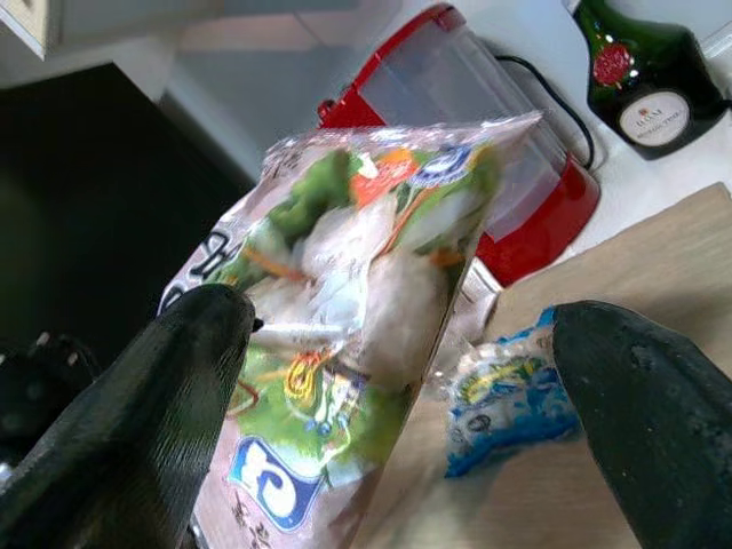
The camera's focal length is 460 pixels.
The dark green bottle located at x=635, y=73 and the spot at x=494, y=464 sit about 39.4 cm from each other.
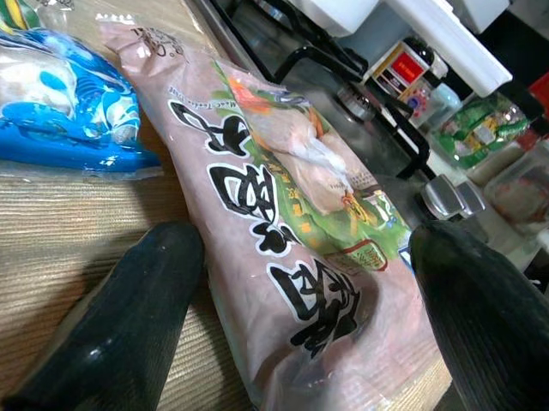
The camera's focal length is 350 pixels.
The blue-and-white packet located at x=69, y=112 and the pink frozen-food bag located at x=292, y=248 sit about 7.6 cm from each other.
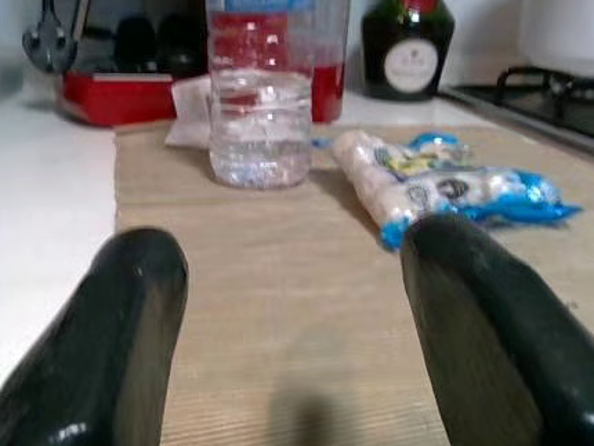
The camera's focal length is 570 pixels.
The beige mat located at x=271, y=312 and the spot at x=437, y=267 sit about 12.7 cm from each other.
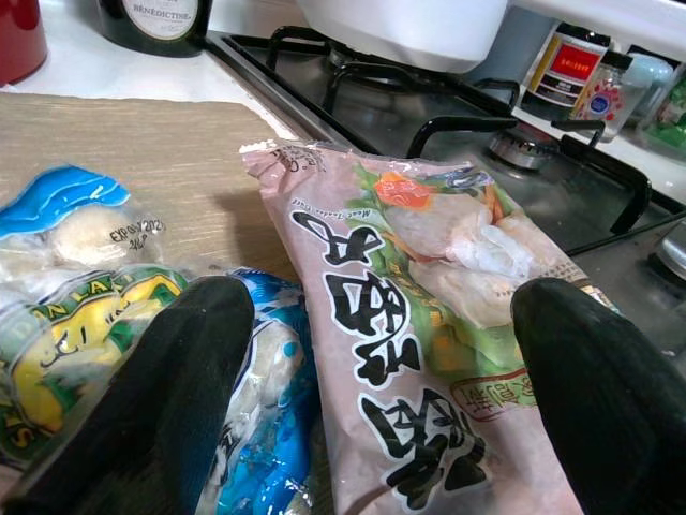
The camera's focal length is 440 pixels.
The pink frozen dumpling bag located at x=429, y=322 and the spot at x=27, y=214 sit about 11.8 cm from each other.
